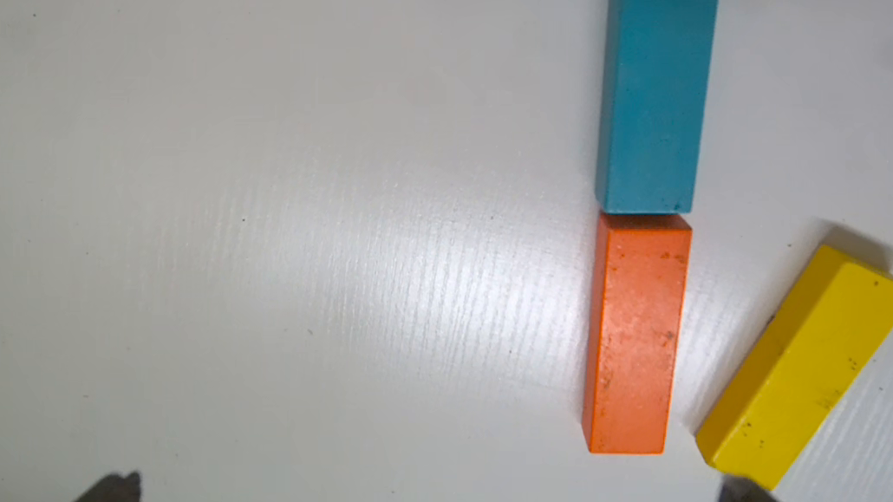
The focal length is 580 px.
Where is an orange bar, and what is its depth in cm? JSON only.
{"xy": [640, 276], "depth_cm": 20.3}
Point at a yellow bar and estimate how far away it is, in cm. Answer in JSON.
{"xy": [842, 308], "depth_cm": 20.4}
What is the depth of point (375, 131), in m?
0.21
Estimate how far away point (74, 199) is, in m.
0.22
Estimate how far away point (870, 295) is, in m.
0.20
